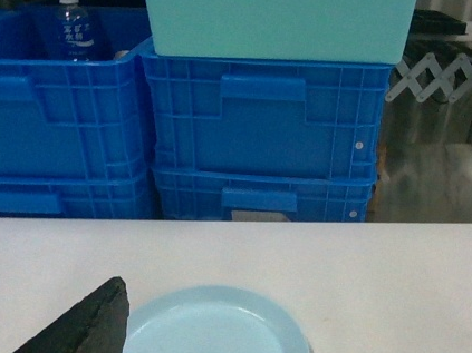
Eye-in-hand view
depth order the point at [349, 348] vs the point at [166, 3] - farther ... point at [166, 3]
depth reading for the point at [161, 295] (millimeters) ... 476
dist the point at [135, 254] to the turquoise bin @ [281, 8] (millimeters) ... 331
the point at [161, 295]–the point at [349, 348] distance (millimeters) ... 201
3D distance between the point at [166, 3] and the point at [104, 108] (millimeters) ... 145
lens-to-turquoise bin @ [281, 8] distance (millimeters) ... 507
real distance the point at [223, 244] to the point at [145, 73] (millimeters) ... 233
